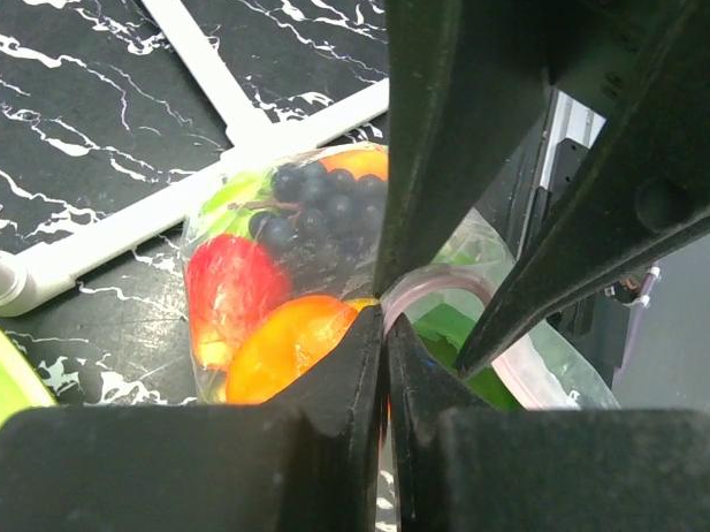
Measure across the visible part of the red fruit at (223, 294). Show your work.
Actual size ≈ 5.9 cm
Endpoints: (191, 331), (264, 250)
Size in pixels = √((264 - 191)² + (331 - 250)²) = 109 px
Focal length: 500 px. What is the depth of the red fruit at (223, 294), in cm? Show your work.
Distance from the camera = focal length · actual size / size in pixels = 500 · 5.9 / 109 = 27.1 cm
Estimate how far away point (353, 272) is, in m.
0.27
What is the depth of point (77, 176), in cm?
35.3
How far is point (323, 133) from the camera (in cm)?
40.4
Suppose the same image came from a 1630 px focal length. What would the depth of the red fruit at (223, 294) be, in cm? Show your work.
Distance from the camera = focal length · actual size / size in pixels = 1630 · 5.9 / 109 = 88.2 cm
